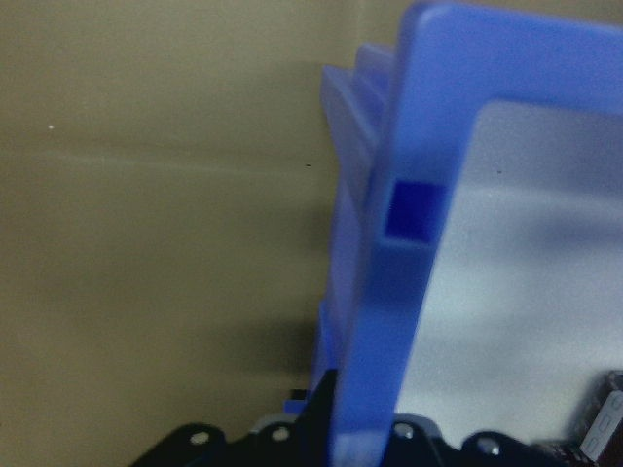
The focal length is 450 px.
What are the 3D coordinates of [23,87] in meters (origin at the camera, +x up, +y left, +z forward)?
(0.064, 0.127, 0.195)

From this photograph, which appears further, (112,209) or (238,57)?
(112,209)

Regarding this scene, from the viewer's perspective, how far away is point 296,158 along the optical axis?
0.21m

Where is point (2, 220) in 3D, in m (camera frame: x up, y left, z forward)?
(0.006, 0.151, 0.216)

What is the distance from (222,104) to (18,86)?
8.8 cm

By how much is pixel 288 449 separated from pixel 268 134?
0.14 metres

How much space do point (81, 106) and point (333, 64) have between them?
113 mm

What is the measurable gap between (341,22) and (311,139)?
0.169 feet

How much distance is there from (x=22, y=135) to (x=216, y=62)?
9.4cm

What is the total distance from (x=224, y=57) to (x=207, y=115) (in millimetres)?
26

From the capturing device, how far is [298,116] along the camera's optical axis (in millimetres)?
206

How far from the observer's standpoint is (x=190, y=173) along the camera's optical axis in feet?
0.69

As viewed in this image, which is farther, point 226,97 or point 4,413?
point 4,413

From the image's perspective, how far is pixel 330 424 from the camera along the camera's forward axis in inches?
4.42

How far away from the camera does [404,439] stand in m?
0.11

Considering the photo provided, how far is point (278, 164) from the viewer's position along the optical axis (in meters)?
0.21

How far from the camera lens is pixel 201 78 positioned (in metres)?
0.20

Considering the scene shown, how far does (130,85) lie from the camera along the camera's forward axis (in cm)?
19.7

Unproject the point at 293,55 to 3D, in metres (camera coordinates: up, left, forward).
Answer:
(0.078, 0.010, 0.197)

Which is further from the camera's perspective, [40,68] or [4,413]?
[4,413]

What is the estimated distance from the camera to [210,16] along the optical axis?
0.621 ft
